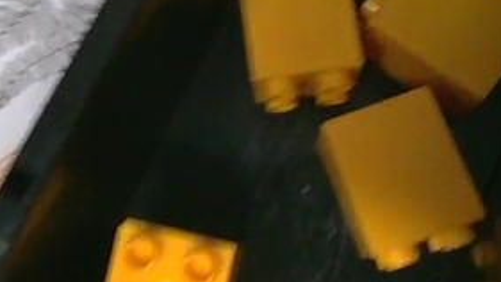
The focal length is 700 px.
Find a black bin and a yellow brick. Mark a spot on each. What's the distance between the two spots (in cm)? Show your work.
Black bin: pixel (152, 131), depth ≈ 21.9 cm
Yellow brick: pixel (405, 190), depth ≈ 18.7 cm
Gap across the image ≈ 7.0 cm
Depth gap = 21.9 - 18.7 = 3.2 cm
Total distance = √(gap across the image² + depth gap²) = √(7.0² + 3.2²) = 7.7 cm
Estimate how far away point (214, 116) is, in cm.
23.2
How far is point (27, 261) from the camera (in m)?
0.170
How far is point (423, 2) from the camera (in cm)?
19.9
